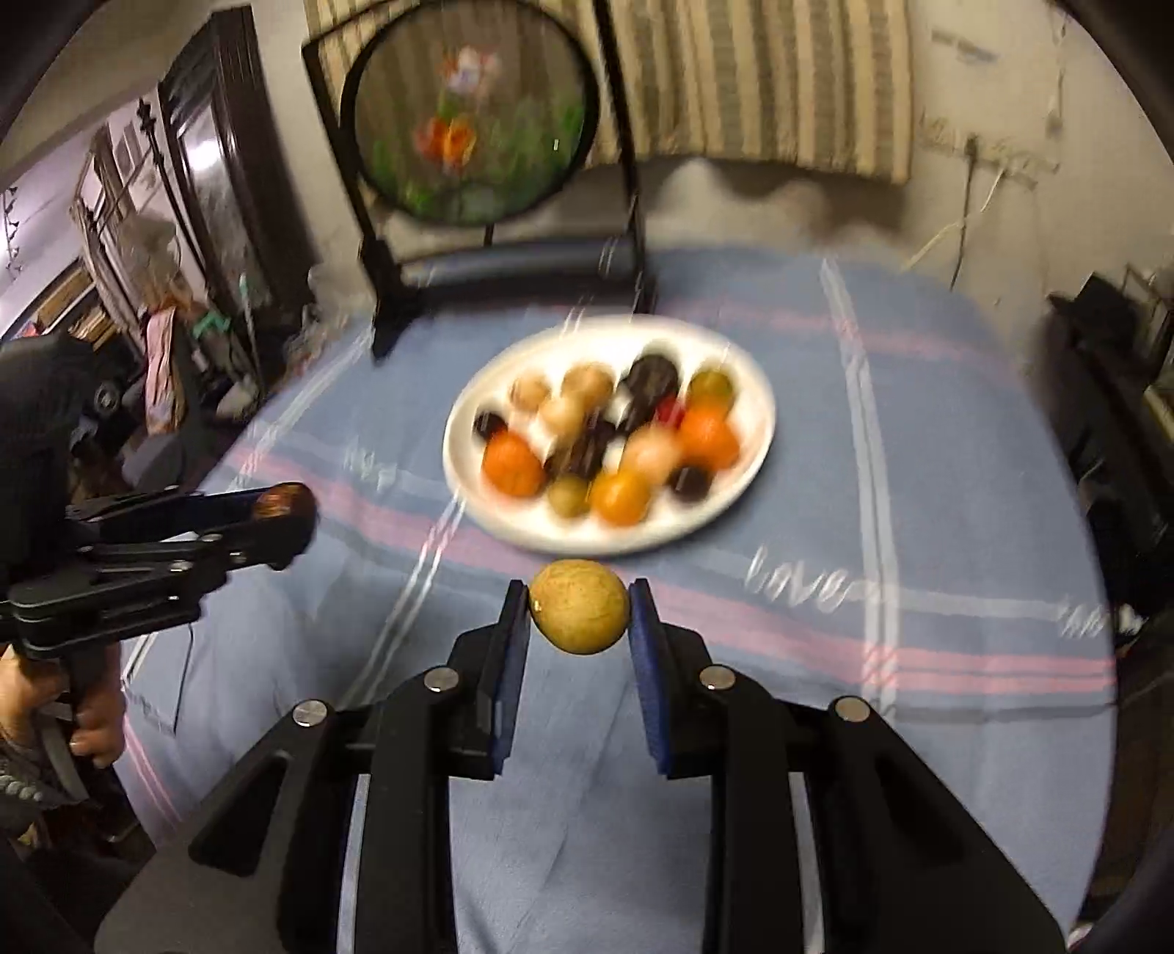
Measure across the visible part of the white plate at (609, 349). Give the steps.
Actual size ≈ 25.1 cm
Edge pixels: (443, 453), (775, 419)
Apparent size = √((775 − 443)² + (453 − 419)²) = 334 px
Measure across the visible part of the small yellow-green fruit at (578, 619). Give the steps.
Actual size ≈ 2.5 cm
Edge pixels: (578, 560), (578, 654)
Apparent size = 654 − 560 = 94 px
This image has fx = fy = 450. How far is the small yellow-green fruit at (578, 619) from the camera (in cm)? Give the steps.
Distance from the camera = focal length × actual size ÷ apparent size = 450 × 2.5 ÷ 94 = 12.0 cm
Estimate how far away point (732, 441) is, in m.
0.291
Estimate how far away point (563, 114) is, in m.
0.334
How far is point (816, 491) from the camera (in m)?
0.289
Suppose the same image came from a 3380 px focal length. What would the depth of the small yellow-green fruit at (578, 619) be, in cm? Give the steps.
Distance from the camera = focal length × actual size ÷ apparent size = 3380 × 2.5 ÷ 94 = 89.9 cm
